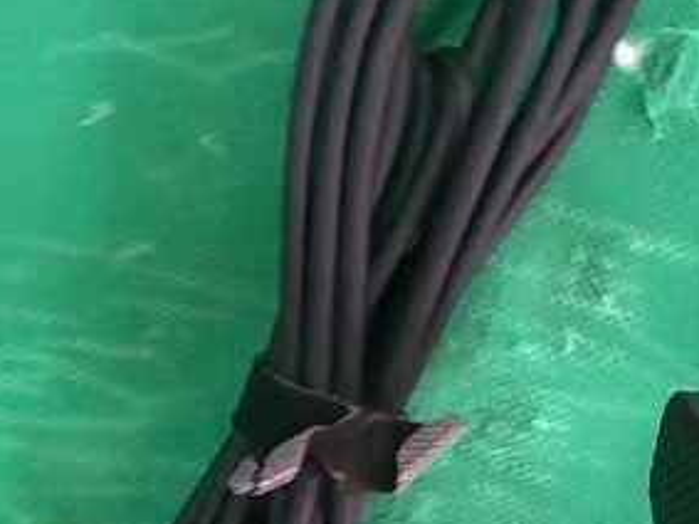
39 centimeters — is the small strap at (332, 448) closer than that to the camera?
yes
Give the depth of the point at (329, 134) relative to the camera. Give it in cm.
approximately 16 centimeters
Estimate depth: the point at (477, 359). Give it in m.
approximately 0.18 meters
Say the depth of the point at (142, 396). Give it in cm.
approximately 18 centimeters
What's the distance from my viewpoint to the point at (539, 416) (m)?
approximately 0.19 meters
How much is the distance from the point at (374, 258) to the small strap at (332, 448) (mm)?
approximately 30 millimeters
